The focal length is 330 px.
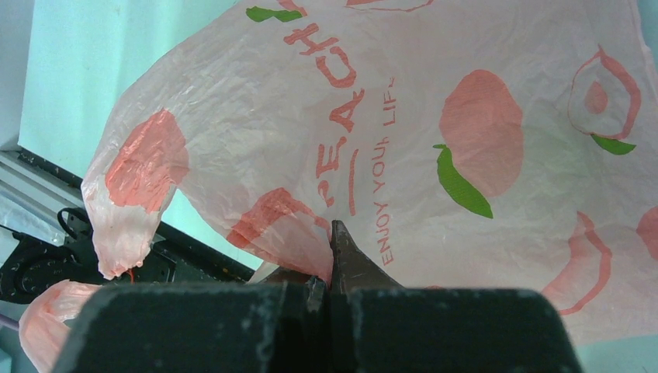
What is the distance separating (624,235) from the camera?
0.246 metres

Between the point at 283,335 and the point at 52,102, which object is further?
the point at 52,102

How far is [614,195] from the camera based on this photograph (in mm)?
248

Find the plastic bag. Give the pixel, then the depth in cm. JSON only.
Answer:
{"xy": [466, 155], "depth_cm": 25.8}

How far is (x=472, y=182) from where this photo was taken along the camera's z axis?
0.259m

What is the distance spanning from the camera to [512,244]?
258 millimetres

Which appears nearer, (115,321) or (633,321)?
(115,321)

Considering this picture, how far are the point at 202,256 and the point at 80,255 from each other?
0.139 metres

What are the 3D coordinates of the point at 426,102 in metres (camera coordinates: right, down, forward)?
(0.073, -0.066, 0.258)

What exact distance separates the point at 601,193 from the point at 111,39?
1.851 ft

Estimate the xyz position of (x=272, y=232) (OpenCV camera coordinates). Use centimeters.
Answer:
(-1.9, 1.4, 10.8)

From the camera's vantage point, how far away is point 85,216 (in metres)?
0.458

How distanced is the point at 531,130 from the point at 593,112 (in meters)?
0.044

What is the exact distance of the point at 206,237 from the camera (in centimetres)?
40.7

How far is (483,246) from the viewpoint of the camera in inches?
10.20

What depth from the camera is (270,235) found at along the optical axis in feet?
0.353

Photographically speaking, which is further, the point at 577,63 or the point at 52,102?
the point at 52,102

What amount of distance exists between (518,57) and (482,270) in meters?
0.168
